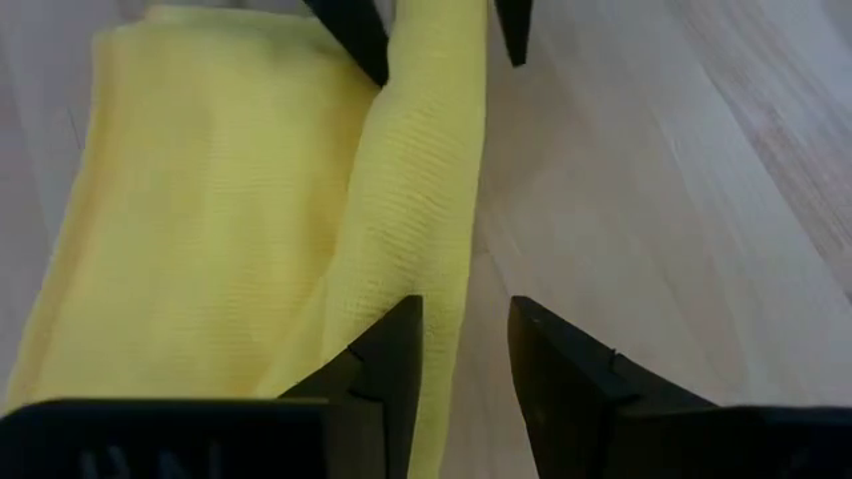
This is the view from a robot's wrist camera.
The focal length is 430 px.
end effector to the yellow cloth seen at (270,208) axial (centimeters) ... 4
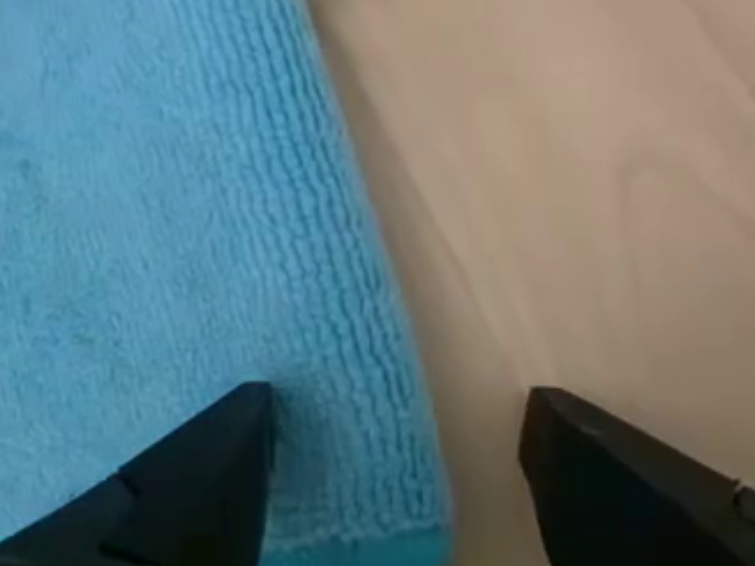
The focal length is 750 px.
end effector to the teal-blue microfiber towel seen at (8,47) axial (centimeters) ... 6
